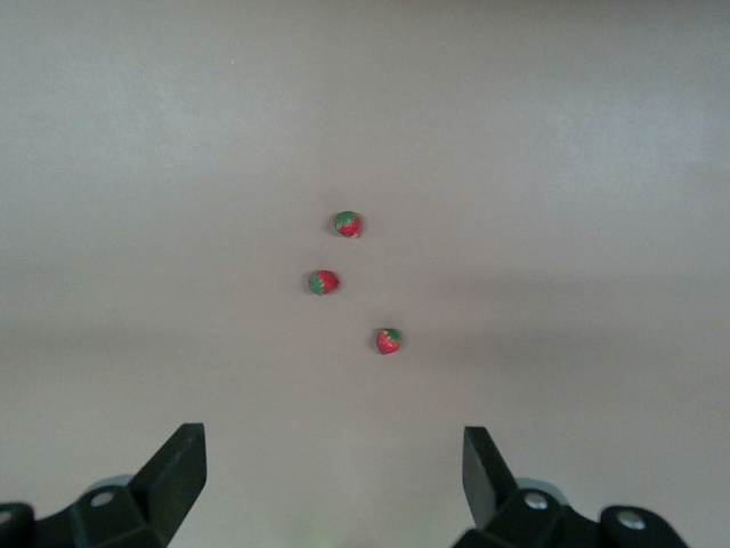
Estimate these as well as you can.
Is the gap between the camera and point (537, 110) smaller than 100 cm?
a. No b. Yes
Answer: b.
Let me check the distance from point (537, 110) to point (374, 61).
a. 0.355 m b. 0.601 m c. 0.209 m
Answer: c.
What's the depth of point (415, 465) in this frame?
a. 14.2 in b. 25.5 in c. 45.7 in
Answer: b.
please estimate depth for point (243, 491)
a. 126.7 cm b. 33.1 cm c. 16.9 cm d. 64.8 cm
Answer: d.
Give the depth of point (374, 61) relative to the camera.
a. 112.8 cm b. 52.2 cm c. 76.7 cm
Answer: b.
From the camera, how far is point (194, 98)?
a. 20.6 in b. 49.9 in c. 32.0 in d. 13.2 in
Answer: a.
